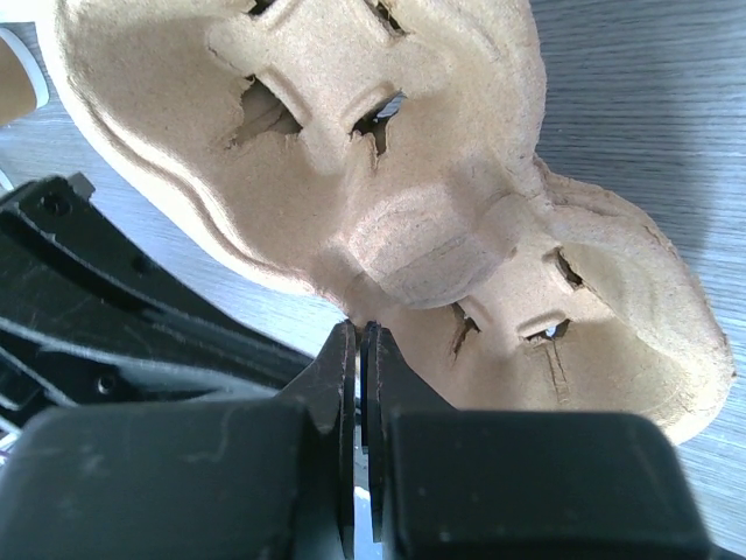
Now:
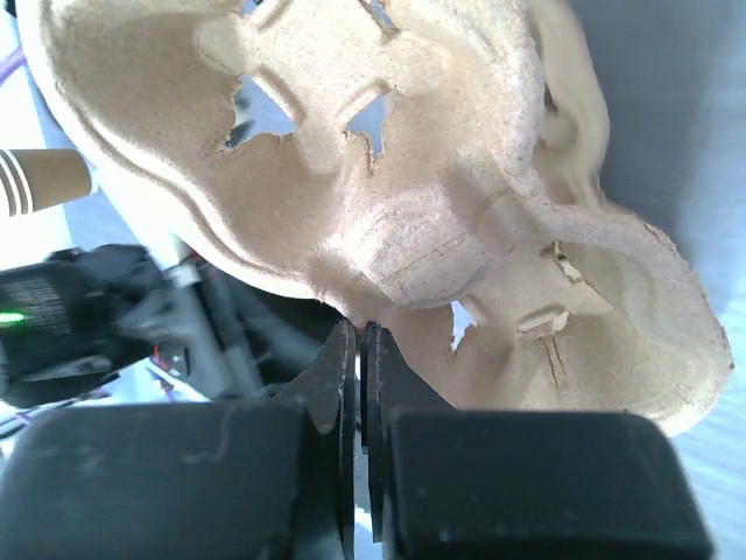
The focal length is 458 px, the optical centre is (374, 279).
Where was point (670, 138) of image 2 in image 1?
[625, 17]
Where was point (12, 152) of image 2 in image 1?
out of view
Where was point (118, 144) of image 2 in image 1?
moved
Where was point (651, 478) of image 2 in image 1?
on the gripper
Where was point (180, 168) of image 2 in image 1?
moved
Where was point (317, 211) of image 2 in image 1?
moved
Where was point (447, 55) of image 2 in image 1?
moved
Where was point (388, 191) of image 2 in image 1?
moved
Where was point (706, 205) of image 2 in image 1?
[689, 111]
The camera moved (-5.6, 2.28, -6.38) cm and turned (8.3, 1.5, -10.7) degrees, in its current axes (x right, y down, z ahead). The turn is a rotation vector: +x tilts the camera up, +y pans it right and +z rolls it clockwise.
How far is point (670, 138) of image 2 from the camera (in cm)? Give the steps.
In image 1: (625, 17)
Lens distortion: small
Corrected for the turn = (625, 17) rotated by (-8.3, -1.5, 10.7) degrees = (630, 146)
Parallax in x = 630 - 670 = -40 px
Pixels from centre = 630 - 374 = 256 px
Depth = (focal length * move right - pixels from centre * move ahead) / parallax = (458 * (-5.6) - 256 * (-6.38)) / (-40) = (-2564.8 - (-1633.28)) / (-40) = -931.52 / (-40) = 23.3 cm
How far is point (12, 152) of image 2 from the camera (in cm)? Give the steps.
In image 1: out of view, so can't triangulate
Estimated depth ~ 56.2 cm
